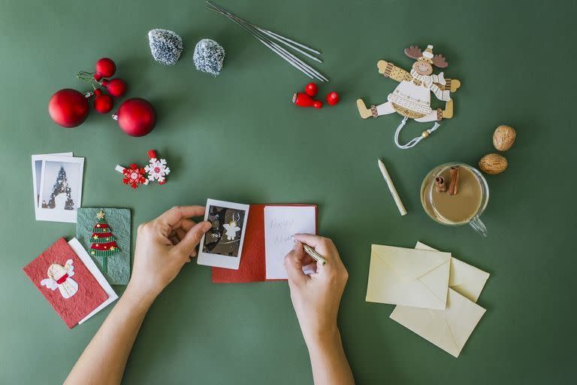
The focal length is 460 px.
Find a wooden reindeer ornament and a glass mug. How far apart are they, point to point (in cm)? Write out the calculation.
Wooden reindeer ornament: pixel (415, 92), depth ≈ 61.7 cm
Glass mug: pixel (459, 201), depth ≈ 58.8 cm
Difference in the image plane ≈ 15.2 cm
Depth difference = 61.7 - 58.8 = 2.9 cm
Straight-line distance = √(difference in the image plane² + depth difference²) = √(15.2² + 2.9²) = 15.5 cm
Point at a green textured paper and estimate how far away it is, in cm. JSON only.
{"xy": [119, 233], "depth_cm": 61.4}
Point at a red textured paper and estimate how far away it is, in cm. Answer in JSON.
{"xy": [251, 251], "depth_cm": 61.5}
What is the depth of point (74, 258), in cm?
61.5
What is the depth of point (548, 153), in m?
0.627
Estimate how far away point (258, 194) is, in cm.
61.6
